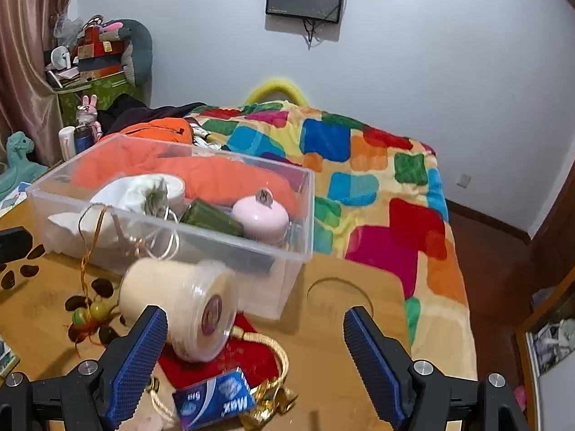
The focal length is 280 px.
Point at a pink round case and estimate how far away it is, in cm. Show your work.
Location: (261, 217)
Endpoints: (247, 196), (280, 241)
Size in pixels = sqrt((280 - 247)^2 + (241 - 196)^2) = 56 px
True size: about 5.8 cm
Distance = focal length * true size / size in pixels = 280 * 5.8 / 56 = 29.0 cm
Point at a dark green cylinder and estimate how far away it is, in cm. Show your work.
Location: (213, 217)
Endpoints: (186, 209), (243, 225)
Size in pixels = sqrt((243 - 186)^2 + (225 - 209)^2) = 59 px
True size: about 5.2 cm
Distance = focal length * true size / size in pixels = 280 * 5.2 / 59 = 24.7 cm
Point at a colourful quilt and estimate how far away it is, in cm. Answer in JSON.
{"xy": [372, 165], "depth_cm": 65.4}
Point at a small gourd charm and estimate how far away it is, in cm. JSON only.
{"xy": [93, 315], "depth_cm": 18.5}
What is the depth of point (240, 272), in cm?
19.8
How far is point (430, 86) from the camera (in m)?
1.177
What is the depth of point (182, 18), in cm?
129.0
